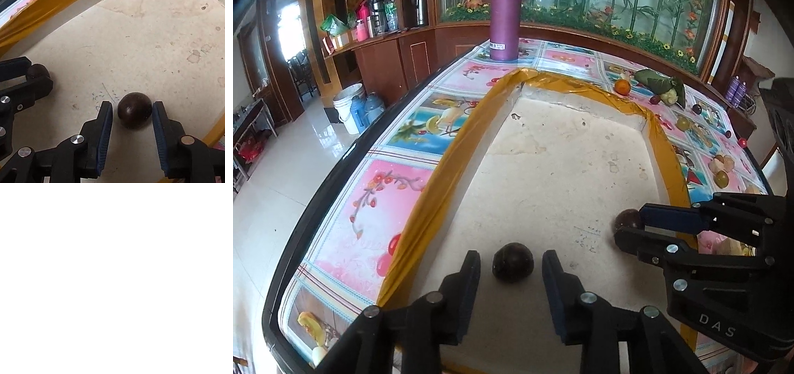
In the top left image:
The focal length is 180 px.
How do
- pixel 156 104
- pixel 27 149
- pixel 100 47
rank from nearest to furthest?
pixel 27 149
pixel 156 104
pixel 100 47

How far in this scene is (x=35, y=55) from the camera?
0.18 m

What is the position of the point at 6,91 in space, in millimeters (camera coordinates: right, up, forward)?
(-74, -3, 108)

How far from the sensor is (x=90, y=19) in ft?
0.60

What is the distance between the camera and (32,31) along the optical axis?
167 mm

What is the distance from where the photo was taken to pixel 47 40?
181mm

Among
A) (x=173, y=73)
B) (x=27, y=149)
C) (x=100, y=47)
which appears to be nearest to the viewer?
(x=27, y=149)

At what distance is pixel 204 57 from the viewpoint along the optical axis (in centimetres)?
14.8

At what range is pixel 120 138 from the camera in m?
0.13

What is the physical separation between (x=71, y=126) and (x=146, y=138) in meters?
0.06

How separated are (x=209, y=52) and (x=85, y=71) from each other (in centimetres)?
12.1

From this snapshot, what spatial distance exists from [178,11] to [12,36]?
0.18 meters

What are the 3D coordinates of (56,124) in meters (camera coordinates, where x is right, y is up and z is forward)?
(-0.048, -0.029, 0.144)

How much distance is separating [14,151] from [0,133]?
2.88 inches

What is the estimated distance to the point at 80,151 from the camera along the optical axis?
0.255 feet

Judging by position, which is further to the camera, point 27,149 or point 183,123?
point 183,123

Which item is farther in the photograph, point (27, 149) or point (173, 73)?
point (173, 73)

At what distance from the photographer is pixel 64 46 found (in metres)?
0.17

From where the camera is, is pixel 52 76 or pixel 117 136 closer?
pixel 117 136

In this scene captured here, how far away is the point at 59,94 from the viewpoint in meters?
0.15

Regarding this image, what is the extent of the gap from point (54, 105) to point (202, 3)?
0.20 metres

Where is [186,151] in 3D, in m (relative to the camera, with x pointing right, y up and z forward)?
(0.032, -0.028, 0.072)

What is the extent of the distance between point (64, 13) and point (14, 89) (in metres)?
0.11
